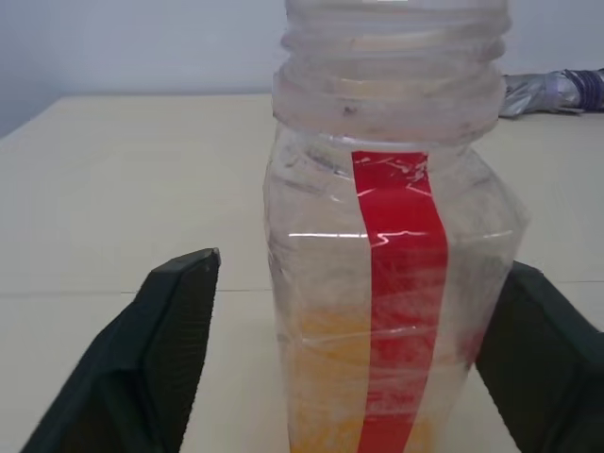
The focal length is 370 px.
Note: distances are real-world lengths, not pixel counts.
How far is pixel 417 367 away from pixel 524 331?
2.3cm

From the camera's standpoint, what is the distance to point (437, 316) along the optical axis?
6.7cm

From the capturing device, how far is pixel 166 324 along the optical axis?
65 mm

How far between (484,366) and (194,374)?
2.51 inches

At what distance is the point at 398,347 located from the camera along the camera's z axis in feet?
0.219

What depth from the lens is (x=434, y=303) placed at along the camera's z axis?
6.6 centimetres

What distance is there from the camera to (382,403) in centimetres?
7.7

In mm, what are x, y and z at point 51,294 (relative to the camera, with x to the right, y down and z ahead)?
(-149, 39, 220)

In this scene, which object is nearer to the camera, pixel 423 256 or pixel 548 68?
pixel 423 256

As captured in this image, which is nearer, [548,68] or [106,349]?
[106,349]

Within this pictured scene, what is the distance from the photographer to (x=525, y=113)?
1.450 feet

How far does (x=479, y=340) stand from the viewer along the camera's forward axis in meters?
0.081

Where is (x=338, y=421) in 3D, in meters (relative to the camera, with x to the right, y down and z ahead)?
(0.008, 0.042, 0.080)

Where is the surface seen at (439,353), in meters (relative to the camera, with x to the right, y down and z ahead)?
(0.026, 0.024, 0.070)

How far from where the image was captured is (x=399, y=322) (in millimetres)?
65

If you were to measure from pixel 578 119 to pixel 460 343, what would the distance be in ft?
1.612

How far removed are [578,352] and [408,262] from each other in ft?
0.101

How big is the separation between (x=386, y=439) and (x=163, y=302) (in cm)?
5.6

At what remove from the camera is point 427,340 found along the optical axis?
0.068 meters

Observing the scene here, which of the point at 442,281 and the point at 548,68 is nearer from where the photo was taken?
the point at 442,281

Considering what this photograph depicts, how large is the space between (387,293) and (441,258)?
1.1cm
